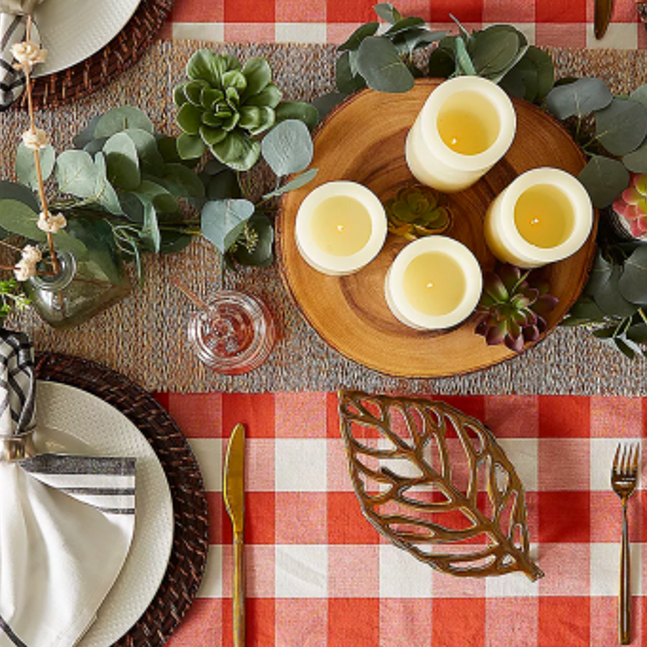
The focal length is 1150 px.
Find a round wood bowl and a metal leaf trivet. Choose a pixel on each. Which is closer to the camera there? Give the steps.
Round wood bowl: at (386, 171), depth ≈ 103.9 cm
Metal leaf trivet: at (437, 484), depth ≈ 114.7 cm
Compare the depths: 103.9 < 114.7
Closer: round wood bowl
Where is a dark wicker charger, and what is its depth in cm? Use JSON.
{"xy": [179, 558], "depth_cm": 114.5}
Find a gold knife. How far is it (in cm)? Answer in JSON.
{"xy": [238, 526], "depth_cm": 115.6}
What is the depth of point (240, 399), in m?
1.17
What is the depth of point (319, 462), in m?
1.18
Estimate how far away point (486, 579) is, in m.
1.18
